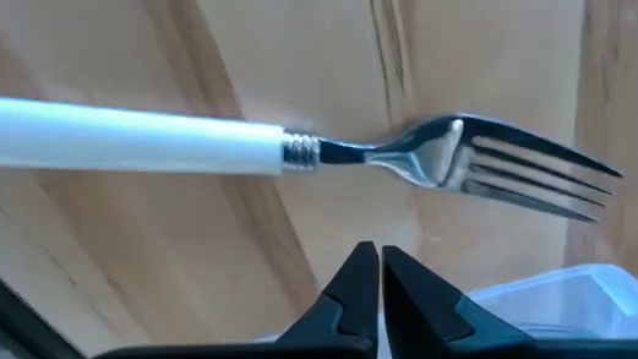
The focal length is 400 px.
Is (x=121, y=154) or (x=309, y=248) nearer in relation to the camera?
(x=121, y=154)

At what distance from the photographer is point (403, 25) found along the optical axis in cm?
9.2

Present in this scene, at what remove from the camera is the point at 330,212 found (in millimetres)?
119

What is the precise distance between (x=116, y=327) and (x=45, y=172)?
0.210 ft

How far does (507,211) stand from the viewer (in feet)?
0.40

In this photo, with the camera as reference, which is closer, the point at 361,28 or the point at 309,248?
the point at 361,28

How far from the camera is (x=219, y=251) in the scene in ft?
0.41

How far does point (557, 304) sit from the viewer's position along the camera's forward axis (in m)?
0.14

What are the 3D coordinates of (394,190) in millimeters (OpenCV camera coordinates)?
(23, 3, 116)

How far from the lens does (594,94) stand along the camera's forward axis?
0.10 meters

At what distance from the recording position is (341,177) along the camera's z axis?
0.371 ft

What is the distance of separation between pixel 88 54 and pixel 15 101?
20 mm

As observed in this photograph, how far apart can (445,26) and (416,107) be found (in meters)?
0.02

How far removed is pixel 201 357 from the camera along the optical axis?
35 mm

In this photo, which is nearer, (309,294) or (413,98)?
(413,98)

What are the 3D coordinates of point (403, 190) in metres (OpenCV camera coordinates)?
(0.025, 0.003, 0.116)

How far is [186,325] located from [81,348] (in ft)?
0.13

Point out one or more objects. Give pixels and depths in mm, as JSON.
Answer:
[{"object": "white-handled fork", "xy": [317, 152], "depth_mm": 103}]
